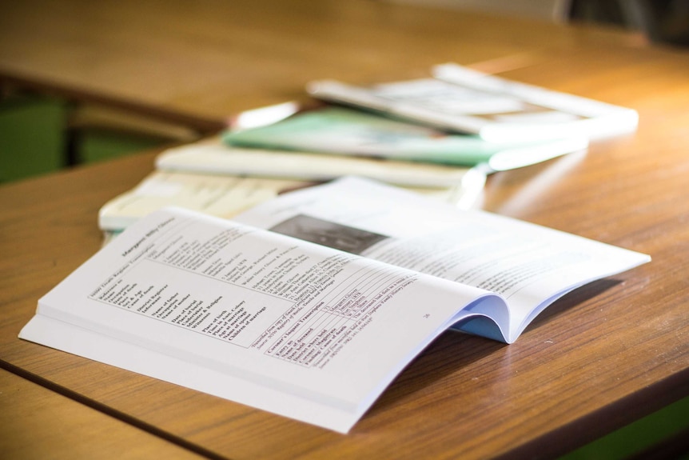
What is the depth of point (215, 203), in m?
1.65
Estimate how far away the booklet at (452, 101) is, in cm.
190.0
